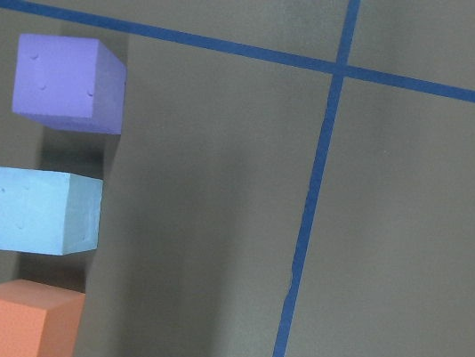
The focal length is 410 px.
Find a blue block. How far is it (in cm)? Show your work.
Position in the image: (44, 210)
Endpoints: (40, 254), (48, 171)
Apparent span = √((48 − 40)² + (254 − 171)²) = 83 px
Real span ≈ 6.2 cm
Distance from the camera = focal length × real span ÷ apparent span = 410 × 6.2 ÷ 83 = 30.6 cm
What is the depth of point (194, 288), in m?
0.37
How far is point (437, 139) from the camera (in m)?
0.36
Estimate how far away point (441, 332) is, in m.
0.36
